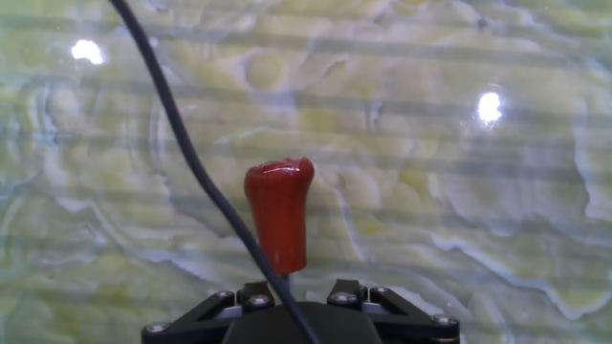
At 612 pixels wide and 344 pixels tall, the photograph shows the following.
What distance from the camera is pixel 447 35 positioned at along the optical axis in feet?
1.003

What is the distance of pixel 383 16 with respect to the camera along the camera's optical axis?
0.305m

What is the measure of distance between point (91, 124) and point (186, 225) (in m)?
0.101

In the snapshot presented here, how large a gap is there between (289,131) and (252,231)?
0.080 meters

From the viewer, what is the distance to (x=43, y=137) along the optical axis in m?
0.318

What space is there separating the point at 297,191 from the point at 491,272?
0.545 ft

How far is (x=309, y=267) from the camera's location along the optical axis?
0.328 meters

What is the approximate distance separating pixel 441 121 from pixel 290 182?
0.405 ft

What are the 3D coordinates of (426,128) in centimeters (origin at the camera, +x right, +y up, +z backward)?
(8.6, 2.9, -31.4)

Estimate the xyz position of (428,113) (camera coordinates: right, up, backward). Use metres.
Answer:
(0.087, 0.040, -0.313)

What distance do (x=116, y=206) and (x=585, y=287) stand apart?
0.358 m

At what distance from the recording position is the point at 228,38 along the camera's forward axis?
30.8 centimetres

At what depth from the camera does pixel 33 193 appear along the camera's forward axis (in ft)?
1.062

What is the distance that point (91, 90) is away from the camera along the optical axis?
12.35 inches

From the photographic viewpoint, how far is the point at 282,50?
309mm

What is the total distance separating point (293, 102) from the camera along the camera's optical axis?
31.3 centimetres

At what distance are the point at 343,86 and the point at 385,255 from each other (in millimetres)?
130

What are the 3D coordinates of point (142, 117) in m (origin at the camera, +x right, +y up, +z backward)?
(-0.121, 0.037, -0.316)
